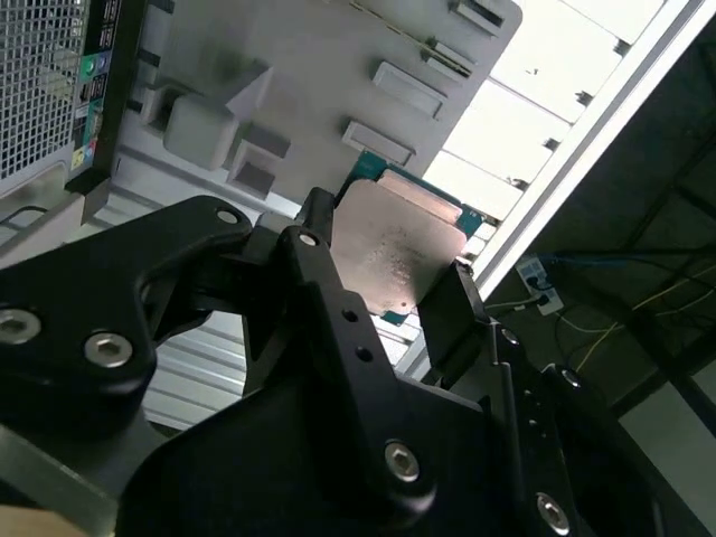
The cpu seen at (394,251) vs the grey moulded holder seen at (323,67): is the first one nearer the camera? Yes
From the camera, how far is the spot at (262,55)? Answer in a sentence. I'd say 31.9 cm.
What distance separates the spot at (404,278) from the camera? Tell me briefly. Somewhere near 14.9 cm.
